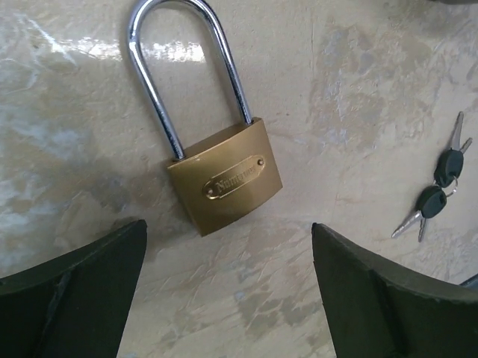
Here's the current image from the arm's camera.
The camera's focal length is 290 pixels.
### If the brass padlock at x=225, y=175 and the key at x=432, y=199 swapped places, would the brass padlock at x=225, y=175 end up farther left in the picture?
no

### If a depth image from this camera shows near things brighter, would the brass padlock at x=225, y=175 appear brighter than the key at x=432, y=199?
yes

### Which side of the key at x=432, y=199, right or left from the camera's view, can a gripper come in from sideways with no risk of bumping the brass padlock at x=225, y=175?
right

